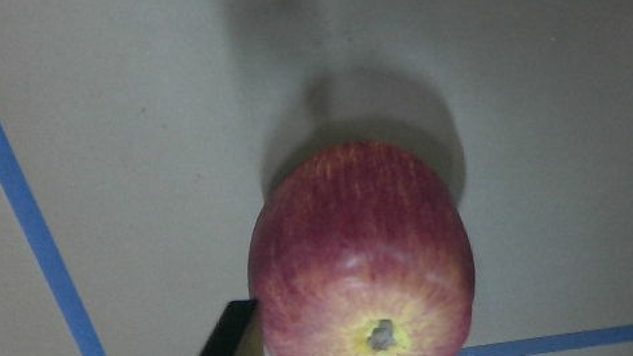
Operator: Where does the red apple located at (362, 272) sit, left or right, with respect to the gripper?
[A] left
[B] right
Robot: [A]
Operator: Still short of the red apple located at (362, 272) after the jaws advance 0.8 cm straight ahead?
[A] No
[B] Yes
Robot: [B]
